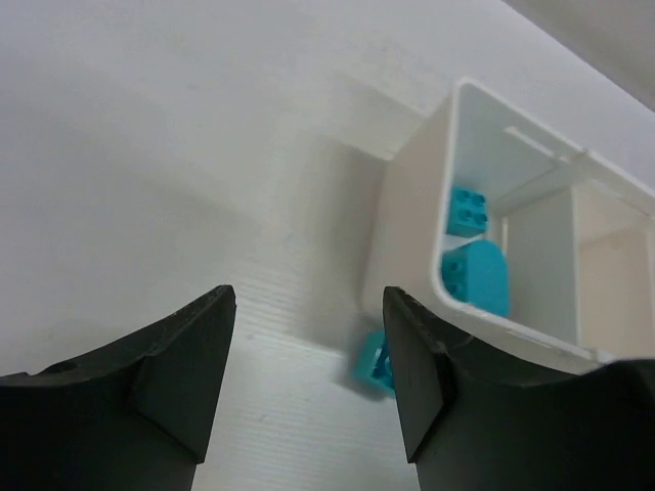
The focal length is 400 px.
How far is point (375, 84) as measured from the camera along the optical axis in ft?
1.077

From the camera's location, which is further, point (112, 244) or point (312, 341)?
point (312, 341)

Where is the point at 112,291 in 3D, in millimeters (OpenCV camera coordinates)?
(-113, 20, 205)

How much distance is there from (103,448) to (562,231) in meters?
0.306

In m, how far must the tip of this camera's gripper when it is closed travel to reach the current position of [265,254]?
0.104

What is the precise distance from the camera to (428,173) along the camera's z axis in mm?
223

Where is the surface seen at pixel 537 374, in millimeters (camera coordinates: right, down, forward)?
(35, 21, 67)

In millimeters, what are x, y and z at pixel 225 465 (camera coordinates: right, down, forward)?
(-54, 111, 206)

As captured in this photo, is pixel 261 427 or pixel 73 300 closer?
pixel 73 300

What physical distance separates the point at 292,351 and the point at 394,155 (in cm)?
15.8

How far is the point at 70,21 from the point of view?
9.21 inches

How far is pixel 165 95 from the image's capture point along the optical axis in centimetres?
24.7

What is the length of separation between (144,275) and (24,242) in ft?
0.187

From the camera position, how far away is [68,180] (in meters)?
0.210

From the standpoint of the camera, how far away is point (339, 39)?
325 mm

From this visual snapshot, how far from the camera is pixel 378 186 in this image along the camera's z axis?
30.0 centimetres

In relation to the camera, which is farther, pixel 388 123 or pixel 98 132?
pixel 388 123

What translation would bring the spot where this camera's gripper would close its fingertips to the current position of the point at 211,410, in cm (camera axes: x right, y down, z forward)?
(-2.9, 3.1, -3.2)

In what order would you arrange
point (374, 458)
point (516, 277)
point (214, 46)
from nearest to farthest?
point (374, 458)
point (214, 46)
point (516, 277)

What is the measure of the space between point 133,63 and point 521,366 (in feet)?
0.879

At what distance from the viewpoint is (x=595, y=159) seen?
266 mm

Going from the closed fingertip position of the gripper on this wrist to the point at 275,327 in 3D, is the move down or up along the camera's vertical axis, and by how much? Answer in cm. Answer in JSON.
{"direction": "down", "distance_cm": 2.9}

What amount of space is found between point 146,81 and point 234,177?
0.259 ft

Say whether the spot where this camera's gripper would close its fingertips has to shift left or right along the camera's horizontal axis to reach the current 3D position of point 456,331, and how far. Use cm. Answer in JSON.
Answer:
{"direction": "right", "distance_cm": 3.7}

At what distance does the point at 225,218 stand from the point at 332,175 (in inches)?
3.32

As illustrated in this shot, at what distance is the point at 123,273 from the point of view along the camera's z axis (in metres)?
0.210

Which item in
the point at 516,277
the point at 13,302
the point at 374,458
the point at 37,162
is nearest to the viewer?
the point at 13,302
